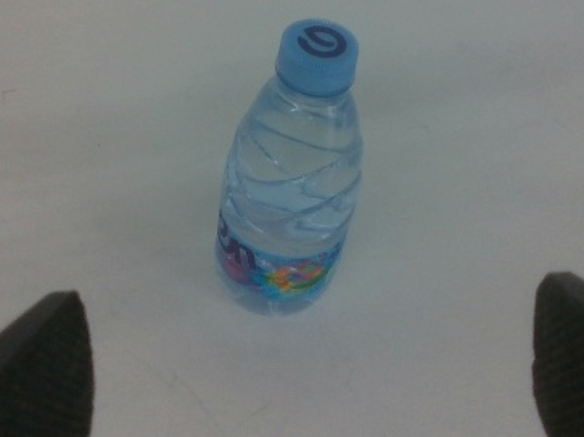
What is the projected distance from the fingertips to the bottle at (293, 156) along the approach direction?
0.177 meters
